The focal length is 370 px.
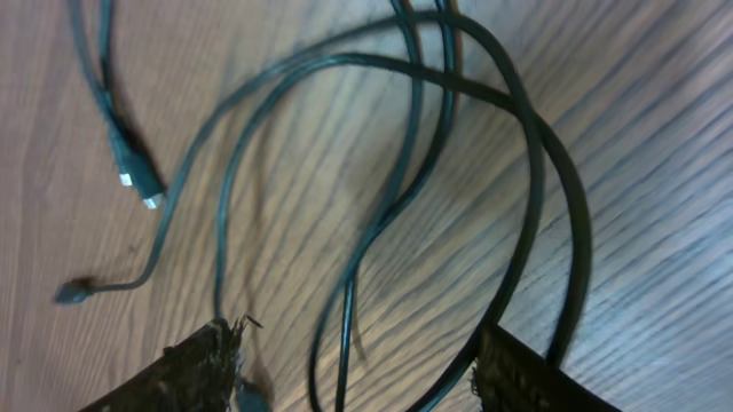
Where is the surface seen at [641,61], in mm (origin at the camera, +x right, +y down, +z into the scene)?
(90, -46, 119)

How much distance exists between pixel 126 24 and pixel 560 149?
198 millimetres

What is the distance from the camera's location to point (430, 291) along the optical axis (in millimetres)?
174

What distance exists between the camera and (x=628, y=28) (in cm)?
11.7

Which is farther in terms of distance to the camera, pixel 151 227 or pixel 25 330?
pixel 25 330

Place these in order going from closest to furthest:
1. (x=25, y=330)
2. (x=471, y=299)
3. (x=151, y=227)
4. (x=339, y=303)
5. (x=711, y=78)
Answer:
(x=711, y=78), (x=471, y=299), (x=339, y=303), (x=151, y=227), (x=25, y=330)

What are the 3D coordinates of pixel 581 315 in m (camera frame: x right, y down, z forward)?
(0.092, 0.047, 0.156)

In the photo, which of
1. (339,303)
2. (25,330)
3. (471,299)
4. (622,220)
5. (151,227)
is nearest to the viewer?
(622,220)

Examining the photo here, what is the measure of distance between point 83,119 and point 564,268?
252mm

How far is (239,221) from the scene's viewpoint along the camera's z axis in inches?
7.63

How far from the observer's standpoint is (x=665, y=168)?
128mm

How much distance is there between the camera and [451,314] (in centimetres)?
17.5

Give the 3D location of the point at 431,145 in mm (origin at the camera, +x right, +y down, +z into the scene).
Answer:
(27, -24, 150)

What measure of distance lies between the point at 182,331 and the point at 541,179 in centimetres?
23.2

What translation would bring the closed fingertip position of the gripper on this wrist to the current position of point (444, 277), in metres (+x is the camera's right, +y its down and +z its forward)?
(0.037, -0.001, 0.075)

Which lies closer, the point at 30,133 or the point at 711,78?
the point at 711,78

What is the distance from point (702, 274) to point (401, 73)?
0.135 metres

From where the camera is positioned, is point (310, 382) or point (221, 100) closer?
point (221, 100)

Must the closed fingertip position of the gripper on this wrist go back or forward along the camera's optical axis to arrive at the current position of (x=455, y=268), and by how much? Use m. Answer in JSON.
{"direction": "forward", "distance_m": 0.071}

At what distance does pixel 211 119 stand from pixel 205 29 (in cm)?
4.0

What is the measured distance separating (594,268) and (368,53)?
0.124 m

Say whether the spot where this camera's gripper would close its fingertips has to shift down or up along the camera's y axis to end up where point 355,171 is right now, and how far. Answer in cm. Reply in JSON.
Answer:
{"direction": "up", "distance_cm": 4.9}

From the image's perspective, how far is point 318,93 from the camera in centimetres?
15.6

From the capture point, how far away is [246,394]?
0.791ft

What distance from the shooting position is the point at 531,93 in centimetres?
13.2

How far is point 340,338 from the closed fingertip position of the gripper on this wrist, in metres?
0.114

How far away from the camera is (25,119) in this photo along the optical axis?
0.707ft
